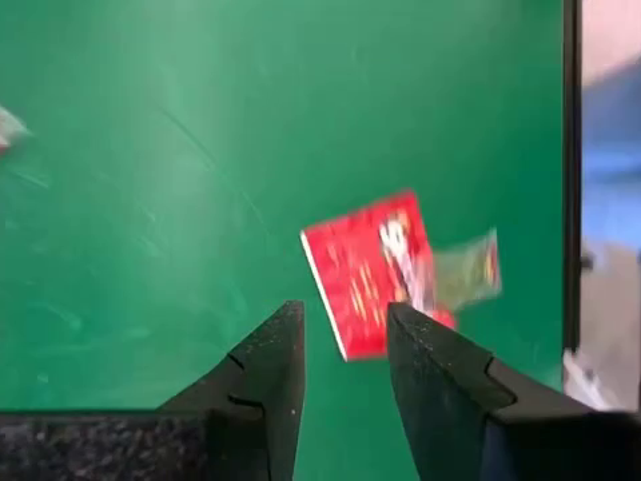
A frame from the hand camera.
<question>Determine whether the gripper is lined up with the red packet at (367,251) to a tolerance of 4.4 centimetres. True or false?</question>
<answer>true</answer>
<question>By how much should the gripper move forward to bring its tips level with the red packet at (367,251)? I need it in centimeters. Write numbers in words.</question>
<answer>eleven centimetres</answer>
